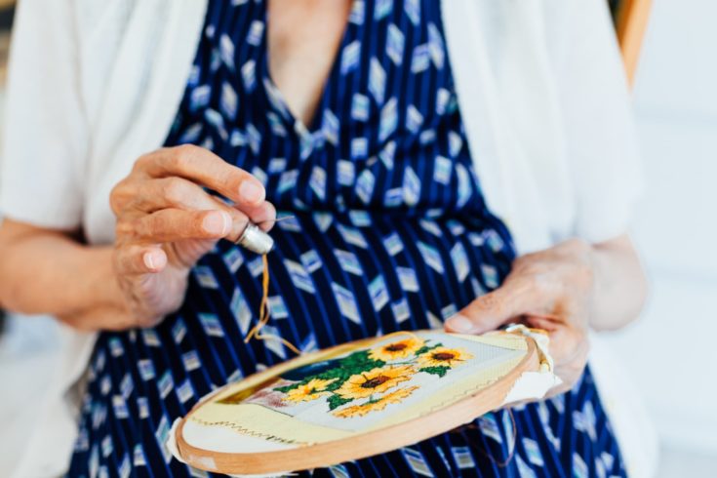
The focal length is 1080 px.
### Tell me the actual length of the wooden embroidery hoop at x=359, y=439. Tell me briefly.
Probably 19cm.

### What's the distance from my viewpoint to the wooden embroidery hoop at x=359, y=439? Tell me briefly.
Depth: 55cm.

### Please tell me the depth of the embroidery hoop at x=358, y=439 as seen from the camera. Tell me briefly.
Approximately 55cm.

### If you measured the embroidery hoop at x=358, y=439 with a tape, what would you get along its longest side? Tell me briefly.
20cm, roughly.

